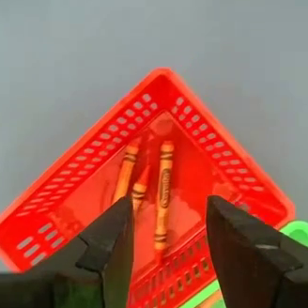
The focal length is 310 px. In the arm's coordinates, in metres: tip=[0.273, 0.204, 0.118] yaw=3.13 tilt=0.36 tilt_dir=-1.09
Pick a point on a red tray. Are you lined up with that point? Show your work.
Red tray: at (154, 132)
Where the gripper would land: (187, 177)
Offset right in the picture ≈ -0.024 m
Offset up in the picture ≈ 0.033 m
Picture right, in the arm's axes = (cos(yaw), sin(yaw)) = (cos(3.13), sin(3.13)) = (-1.000, 0.012)
Picture up, in the arm's axes = (-sin(yaw), cos(yaw)) = (-0.012, -1.000)
Move = offset right · picture right + offset up · picture up = -0.024 · (-1.000, 0.012) + 0.033 · (-0.012, -1.000) = (0.024, -0.033) m
Goal = tip + move = (0.273, 0.204) + (0.024, -0.033) = (0.297, 0.171) m
Distance to move = √(0.024² + (-0.033)²) = 0.041 m
Lined up (within 0.02 m)? 0.041 ≥ 0.02, so no
